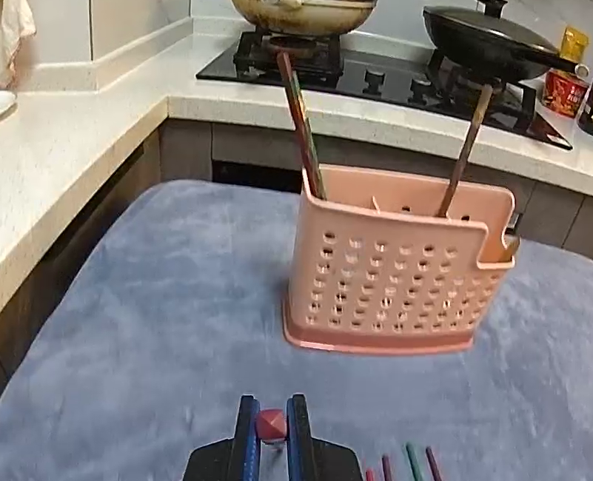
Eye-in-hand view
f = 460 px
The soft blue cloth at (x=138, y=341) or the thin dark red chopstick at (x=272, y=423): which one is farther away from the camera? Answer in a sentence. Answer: That's the soft blue cloth.
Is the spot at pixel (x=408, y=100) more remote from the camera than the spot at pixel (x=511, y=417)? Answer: Yes
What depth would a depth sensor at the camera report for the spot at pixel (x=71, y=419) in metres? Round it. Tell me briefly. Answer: About 0.30 m from the camera.
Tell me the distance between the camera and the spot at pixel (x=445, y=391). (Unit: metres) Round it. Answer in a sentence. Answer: The spot at pixel (x=445, y=391) sits about 0.37 m away.
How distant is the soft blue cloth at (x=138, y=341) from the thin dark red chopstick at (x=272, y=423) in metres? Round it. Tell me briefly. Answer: Roughly 0.29 m in a straight line.
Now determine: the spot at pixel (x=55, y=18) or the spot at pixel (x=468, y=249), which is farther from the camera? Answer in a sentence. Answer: That would be the spot at pixel (x=55, y=18).
